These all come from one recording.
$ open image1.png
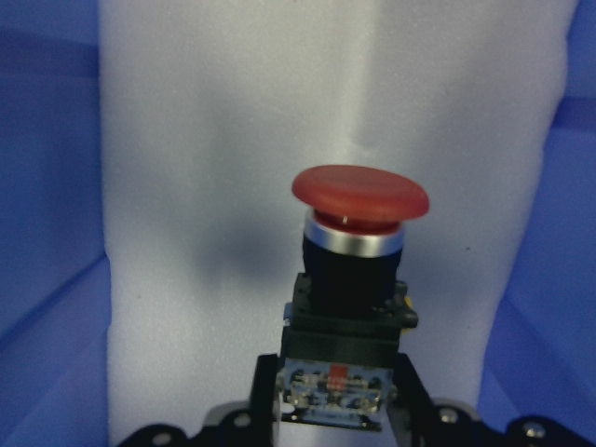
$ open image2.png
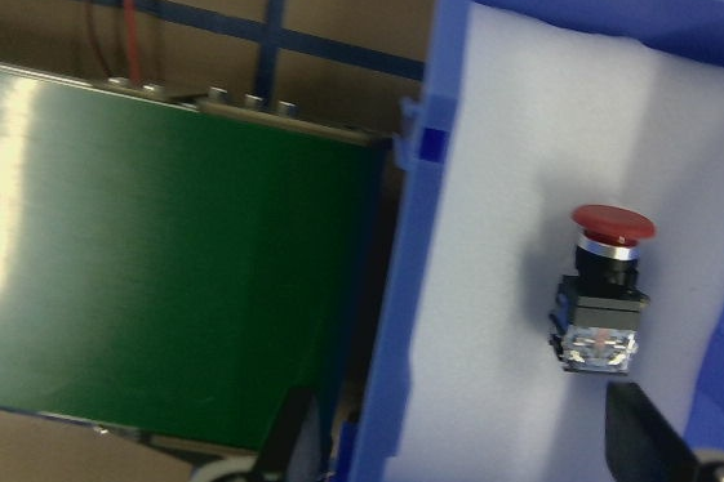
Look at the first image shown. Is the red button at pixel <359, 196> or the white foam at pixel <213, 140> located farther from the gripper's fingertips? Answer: The white foam
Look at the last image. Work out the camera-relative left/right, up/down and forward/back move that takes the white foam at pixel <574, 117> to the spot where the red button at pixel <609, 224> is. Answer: 0.010 m to the right; 0.053 m down; 0.024 m back
